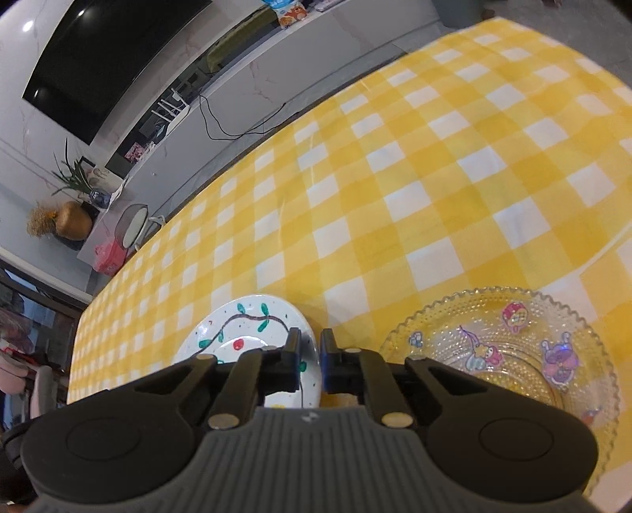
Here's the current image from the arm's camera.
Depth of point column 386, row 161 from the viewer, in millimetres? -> 224 mm
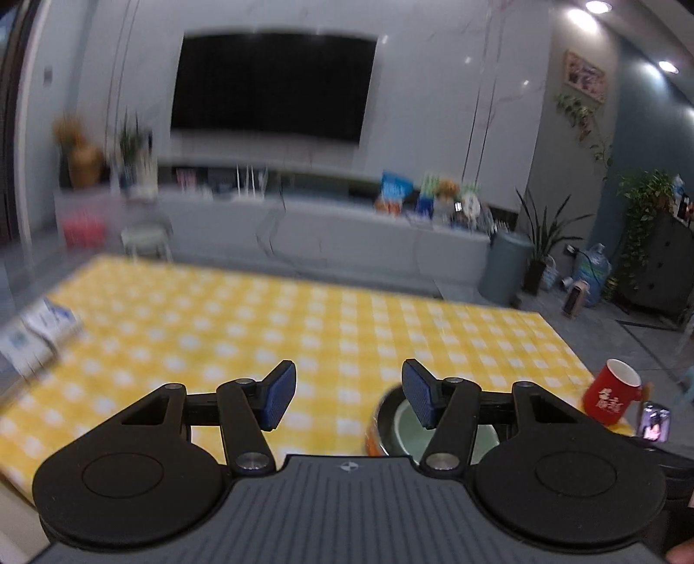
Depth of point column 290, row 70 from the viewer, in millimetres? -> 1544 mm
